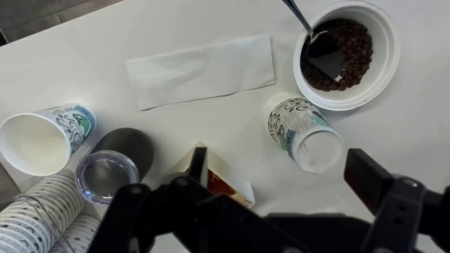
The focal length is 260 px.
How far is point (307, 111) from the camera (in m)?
0.356
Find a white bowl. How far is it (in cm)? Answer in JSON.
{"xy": [335, 100], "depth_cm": 41.5}
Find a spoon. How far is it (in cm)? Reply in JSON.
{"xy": [325, 56], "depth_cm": 39.3}
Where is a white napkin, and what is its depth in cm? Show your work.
Position in the image: (225, 69)
Edge pixels: (132, 86), (271, 59)
Size in pixels = sqrt((271 - 132)^2 + (86 - 59)^2) = 142 px
Real size ≈ 23.3 cm
Distance from the camera = focal length * real size / size in pixels = 260 * 23.3 / 142 = 42.7 cm
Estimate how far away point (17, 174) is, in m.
0.469
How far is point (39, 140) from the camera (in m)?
0.368
